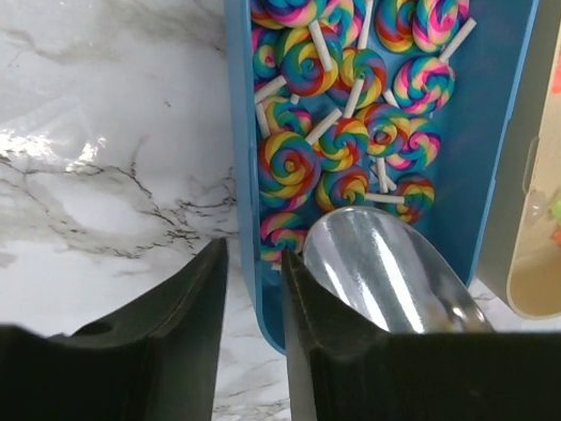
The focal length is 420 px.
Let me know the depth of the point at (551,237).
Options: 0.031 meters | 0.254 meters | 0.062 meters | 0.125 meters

0.254 meters

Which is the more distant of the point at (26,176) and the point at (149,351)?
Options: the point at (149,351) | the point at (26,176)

the point at (26,176)

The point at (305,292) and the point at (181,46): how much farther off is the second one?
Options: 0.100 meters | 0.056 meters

0.056 meters

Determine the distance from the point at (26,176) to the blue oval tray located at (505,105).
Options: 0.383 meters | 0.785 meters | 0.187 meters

0.187 meters

